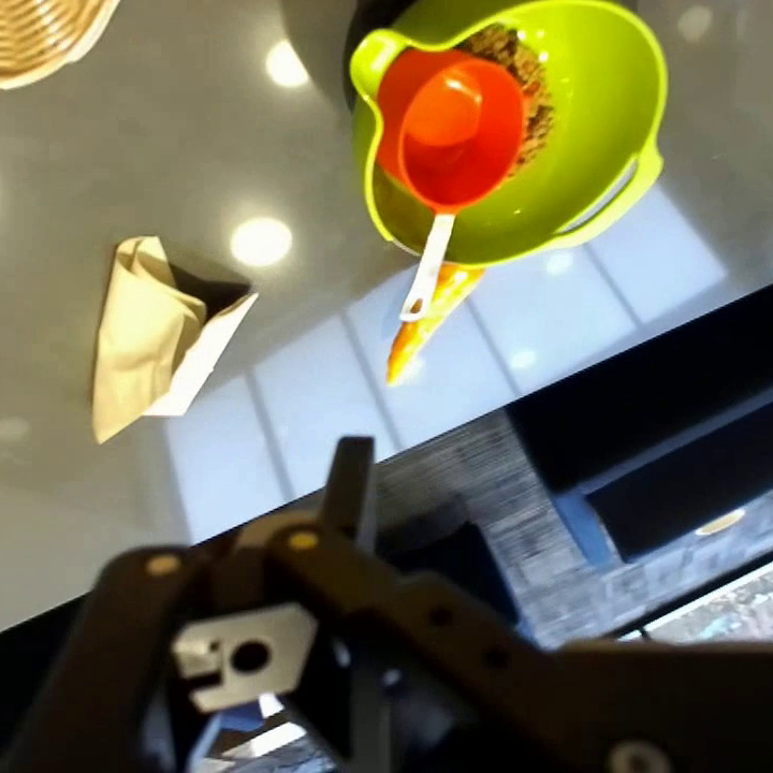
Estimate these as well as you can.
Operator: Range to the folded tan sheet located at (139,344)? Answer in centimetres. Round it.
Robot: Somewhere near 56 centimetres.
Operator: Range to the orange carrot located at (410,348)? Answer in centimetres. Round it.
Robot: Somewhere near 66 centimetres.
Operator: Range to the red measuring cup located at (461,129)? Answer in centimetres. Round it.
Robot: Somewhere near 49 centimetres.
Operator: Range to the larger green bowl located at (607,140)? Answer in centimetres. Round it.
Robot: Somewhere near 51 centimetres.
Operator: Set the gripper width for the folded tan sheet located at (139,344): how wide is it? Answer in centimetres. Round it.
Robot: Around 9 centimetres, I'd say.
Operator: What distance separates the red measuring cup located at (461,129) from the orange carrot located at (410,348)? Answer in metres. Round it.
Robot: Approximately 0.21 metres.
